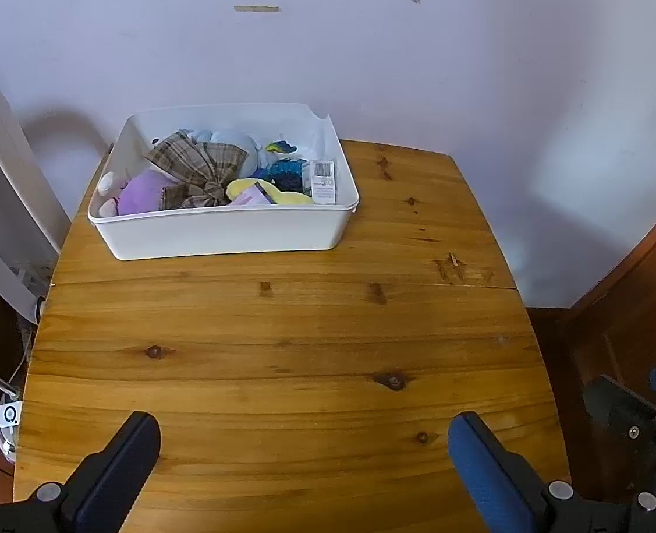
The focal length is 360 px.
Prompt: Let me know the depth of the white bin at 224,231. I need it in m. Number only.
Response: 0.390

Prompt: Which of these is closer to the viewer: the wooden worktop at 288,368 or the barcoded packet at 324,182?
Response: wooden worktop

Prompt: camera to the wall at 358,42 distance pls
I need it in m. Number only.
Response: 0.483

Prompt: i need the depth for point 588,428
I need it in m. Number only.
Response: 1.059

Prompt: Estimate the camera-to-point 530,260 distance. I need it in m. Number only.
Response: 0.995

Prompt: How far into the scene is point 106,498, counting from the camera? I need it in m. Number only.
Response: 0.062

